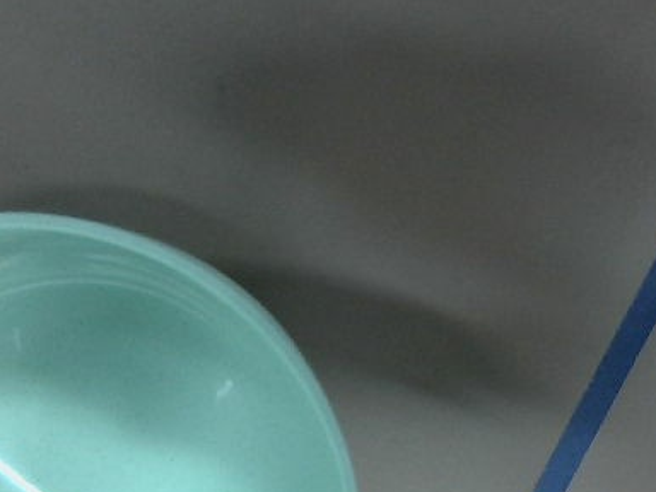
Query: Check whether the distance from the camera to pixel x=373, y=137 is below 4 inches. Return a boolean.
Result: False
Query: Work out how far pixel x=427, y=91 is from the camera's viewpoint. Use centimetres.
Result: About 22.7 centimetres.
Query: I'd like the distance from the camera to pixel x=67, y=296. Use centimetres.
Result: About 22.3 centimetres.
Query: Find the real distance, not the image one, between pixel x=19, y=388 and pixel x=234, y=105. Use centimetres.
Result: About 10.2 centimetres.
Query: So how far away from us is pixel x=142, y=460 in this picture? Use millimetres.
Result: About 233 millimetres.
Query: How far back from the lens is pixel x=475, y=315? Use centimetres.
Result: About 23.5 centimetres.
